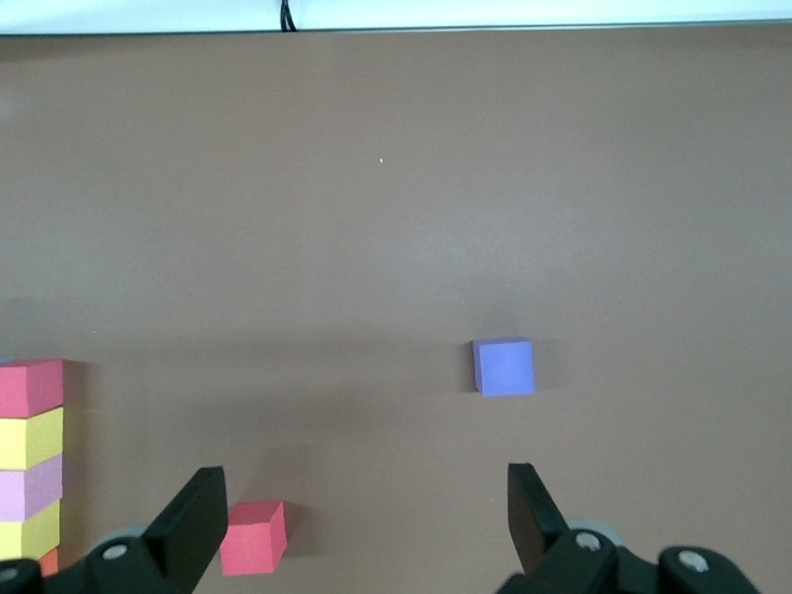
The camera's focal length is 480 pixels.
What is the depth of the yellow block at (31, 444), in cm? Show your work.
Actual size: about 5.9 cm
Edges: (31, 417), (31, 465)
Size in the image = 465 - 417 = 48 px
Depth = focal length * actual size / size in the image = 480 * 5.9 / 48 = 59.0 cm
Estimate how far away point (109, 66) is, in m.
0.605
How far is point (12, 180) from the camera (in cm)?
61.0
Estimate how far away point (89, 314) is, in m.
0.612
